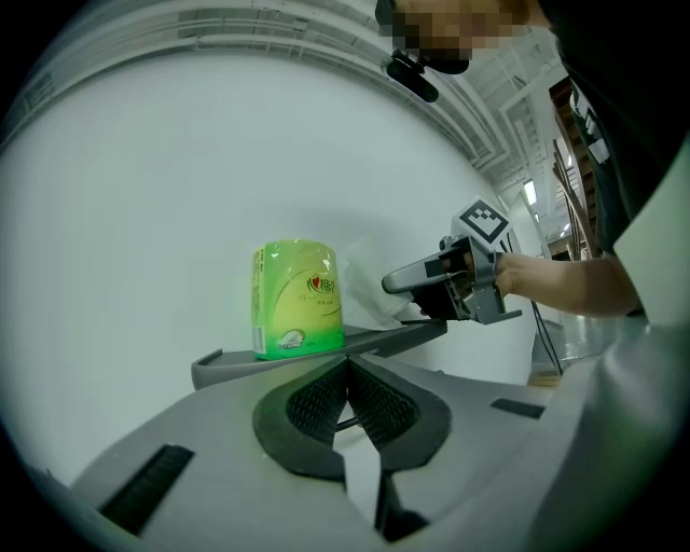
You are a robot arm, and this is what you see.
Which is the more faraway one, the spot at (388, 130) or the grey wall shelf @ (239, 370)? The spot at (388, 130)
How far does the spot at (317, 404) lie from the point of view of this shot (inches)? Roughly 2.7 inches
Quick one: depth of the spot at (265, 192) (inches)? Roughly 9.3 inches
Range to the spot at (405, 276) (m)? Roughly 0.180 metres
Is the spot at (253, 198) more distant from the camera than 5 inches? Yes
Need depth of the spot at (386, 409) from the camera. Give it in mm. Roughly 65 millimetres
